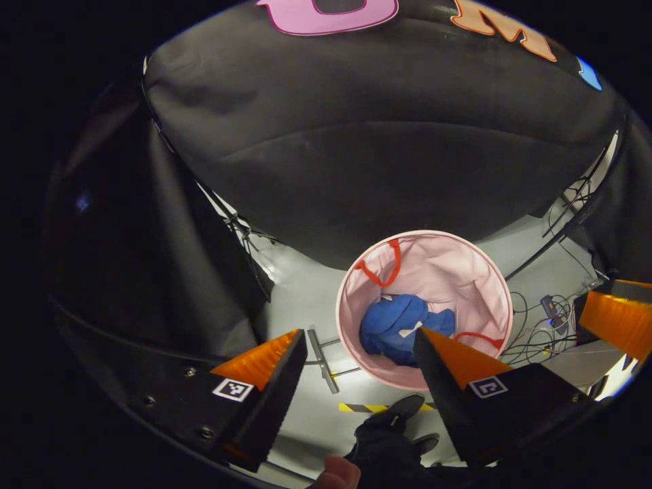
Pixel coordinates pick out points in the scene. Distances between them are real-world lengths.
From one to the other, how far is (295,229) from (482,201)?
63.8 cm

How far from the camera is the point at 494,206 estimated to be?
56.7 centimetres

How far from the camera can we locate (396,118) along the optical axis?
0.384 meters

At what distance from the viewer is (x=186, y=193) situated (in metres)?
0.503

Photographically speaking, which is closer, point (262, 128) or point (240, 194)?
point (262, 128)

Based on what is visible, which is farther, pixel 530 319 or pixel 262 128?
pixel 530 319

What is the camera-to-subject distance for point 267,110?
37.5 centimetres

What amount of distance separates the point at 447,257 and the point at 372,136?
0.372 m

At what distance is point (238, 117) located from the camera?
1.257 ft

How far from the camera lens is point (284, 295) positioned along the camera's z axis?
38.90 inches

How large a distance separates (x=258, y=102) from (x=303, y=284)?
843 millimetres

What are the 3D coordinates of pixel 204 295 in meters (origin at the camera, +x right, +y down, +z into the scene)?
(-0.400, 0.182, 0.610)

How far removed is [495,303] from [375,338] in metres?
0.370

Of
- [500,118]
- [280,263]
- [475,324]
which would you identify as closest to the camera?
[500,118]

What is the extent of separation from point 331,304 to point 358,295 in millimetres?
430

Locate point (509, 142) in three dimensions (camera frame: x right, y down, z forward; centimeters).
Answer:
(44.8, -30.5, 34.3)

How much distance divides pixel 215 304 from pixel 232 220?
335 millimetres

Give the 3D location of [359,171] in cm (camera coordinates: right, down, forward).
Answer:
(8.1, -21.4, 52.4)

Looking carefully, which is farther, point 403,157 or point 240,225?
point 240,225

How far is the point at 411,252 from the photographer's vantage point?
0.488m

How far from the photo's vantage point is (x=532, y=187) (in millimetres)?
450

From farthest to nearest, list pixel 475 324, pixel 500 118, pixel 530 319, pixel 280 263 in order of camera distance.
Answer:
pixel 280 263
pixel 530 319
pixel 475 324
pixel 500 118

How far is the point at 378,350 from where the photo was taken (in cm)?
57.8
